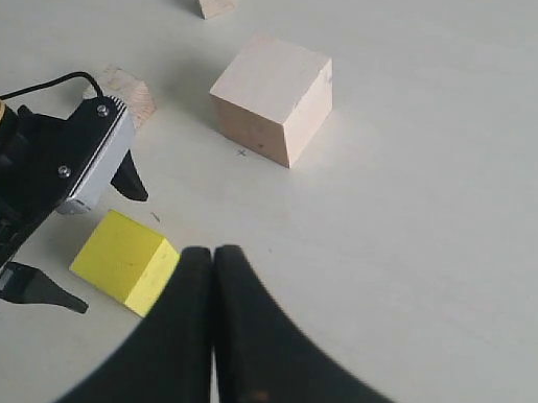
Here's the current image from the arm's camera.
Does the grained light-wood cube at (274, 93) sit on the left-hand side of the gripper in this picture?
nope

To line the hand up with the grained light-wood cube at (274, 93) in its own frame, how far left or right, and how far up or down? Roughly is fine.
right: 6 centimeters, then down: 4 centimeters

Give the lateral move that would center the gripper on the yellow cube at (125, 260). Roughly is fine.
left: 6 centimeters

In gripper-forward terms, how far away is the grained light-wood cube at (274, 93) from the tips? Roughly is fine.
33 centimeters

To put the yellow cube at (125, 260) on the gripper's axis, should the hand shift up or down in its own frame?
down

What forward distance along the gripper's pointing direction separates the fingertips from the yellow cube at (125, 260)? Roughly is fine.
26 centimeters

